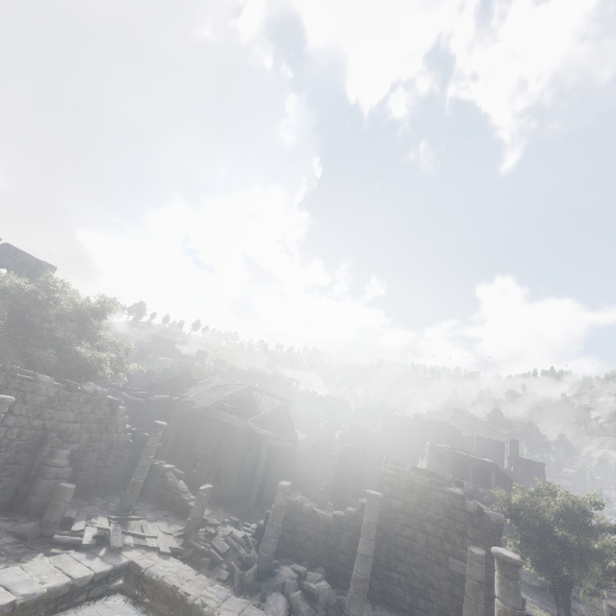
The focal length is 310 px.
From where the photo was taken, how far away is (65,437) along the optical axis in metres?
13.2

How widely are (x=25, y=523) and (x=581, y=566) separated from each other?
2791cm

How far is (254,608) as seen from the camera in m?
9.23

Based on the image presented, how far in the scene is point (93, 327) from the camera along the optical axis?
26500mm

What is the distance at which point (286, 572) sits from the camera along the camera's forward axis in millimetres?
10922

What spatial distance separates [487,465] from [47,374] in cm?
4189

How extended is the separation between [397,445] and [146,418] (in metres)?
40.1

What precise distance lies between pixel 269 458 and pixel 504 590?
22336mm

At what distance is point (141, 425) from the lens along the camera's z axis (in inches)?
1094

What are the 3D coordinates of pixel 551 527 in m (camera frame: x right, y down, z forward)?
(14.97, 13.54, 18.97)

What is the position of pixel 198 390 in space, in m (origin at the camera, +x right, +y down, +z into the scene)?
(-10.62, 8.00, 29.95)

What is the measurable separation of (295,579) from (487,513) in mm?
7861

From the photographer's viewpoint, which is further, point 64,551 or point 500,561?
point 64,551

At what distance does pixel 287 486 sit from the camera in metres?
12.2

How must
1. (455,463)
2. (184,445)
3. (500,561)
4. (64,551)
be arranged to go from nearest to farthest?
(500,561)
(64,551)
(184,445)
(455,463)

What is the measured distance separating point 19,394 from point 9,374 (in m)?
0.88

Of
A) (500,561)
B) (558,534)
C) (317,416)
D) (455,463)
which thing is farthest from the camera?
(317,416)

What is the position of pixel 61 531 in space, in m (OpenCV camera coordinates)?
(-8.23, 7.46, 10.27)

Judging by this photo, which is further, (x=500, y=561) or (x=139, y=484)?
(x=139, y=484)

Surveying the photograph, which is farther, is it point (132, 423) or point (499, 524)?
point (132, 423)

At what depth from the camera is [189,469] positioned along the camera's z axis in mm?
24297

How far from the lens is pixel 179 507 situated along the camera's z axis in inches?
612

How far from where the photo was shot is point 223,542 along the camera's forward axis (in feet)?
39.7
